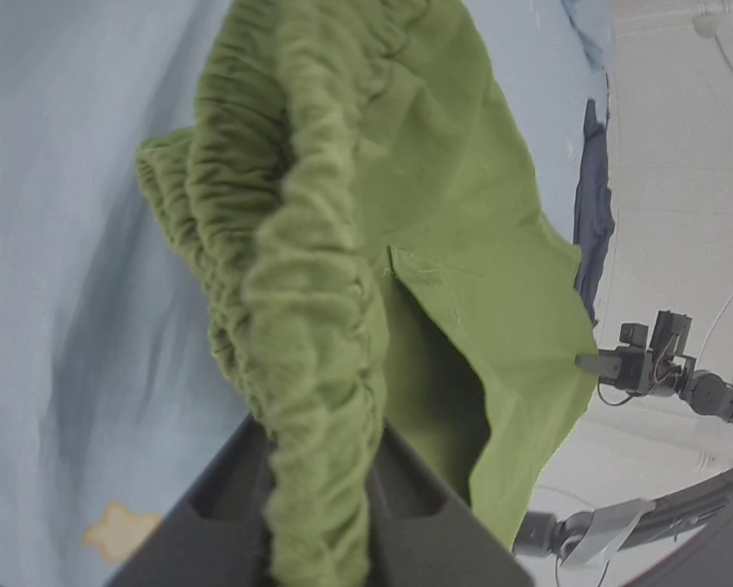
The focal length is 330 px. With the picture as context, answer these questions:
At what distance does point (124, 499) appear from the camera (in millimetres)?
103

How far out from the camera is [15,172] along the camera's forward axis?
56mm

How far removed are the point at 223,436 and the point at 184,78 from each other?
0.467 feet

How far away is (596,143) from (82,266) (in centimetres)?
80.3

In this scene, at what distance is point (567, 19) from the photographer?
48.7cm

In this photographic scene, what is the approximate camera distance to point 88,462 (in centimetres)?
9.0

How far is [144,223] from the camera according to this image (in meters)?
0.088

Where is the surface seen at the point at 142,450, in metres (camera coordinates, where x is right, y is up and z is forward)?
(-0.082, -0.065, 0.106)

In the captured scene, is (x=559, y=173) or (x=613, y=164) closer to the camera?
(x=559, y=173)

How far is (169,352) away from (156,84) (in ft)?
0.305

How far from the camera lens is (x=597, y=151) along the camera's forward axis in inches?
23.00

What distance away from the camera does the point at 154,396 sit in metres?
0.105

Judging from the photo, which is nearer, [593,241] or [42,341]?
[42,341]

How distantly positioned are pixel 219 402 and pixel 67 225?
8.8 cm

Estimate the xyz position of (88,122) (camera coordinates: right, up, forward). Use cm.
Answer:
(-8.2, 4.7, 6.6)

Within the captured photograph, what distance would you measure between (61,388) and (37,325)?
0.023 metres

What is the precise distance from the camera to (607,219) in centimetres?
81.9

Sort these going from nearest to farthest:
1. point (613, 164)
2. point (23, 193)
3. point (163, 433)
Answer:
point (23, 193) < point (163, 433) < point (613, 164)

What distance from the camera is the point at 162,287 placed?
9.9 cm

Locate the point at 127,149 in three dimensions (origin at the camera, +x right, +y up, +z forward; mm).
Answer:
(-73, 42, 77)

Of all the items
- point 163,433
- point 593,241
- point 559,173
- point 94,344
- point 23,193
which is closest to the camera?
point 23,193

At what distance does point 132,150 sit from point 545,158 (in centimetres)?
44.7

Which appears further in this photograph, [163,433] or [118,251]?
[163,433]
